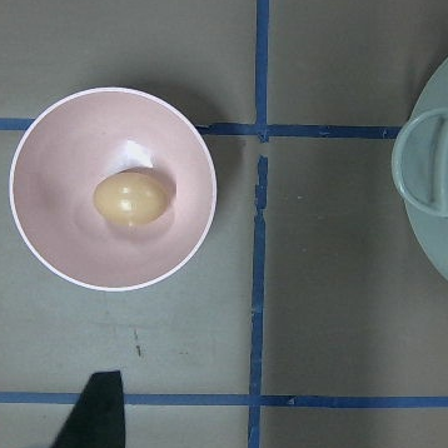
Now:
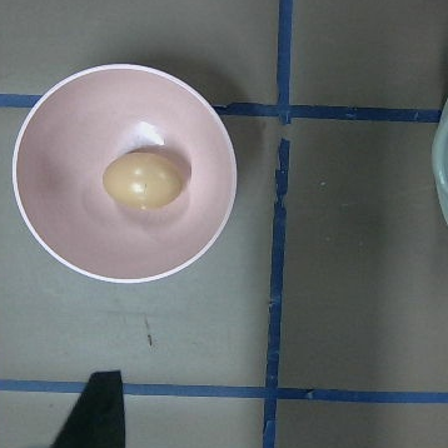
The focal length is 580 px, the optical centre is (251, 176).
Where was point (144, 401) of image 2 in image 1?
[133, 410]
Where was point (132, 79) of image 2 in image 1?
[119, 102]
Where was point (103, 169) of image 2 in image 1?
[93, 188]
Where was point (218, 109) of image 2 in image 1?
[200, 129]
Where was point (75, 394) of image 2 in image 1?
[68, 404]
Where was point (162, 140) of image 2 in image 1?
[148, 160]
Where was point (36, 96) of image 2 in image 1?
[31, 120]
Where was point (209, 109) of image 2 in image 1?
[192, 129]
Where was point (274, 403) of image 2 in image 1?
[258, 410]
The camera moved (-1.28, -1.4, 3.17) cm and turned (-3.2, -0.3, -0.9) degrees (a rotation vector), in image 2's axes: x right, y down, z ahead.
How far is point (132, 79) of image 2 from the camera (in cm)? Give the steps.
In image 1: (119, 102)
Lens distortion: small
Without the rotation = (119, 102) rotated by (3.2, 0.3, 0.9) degrees = (122, 67)
Shift in y = 67 − 79 = -12 px
Pixels from centre = 67 − 176 = -109 px
Depth = (focal length × move down − pixels from centre × move ahead) / shift = (580 × (-1.4) − (-109) × 3.17) / (-12) = (-812 − (-345.53)) / (-12) = -466.47 / (-12) = 38.9 cm
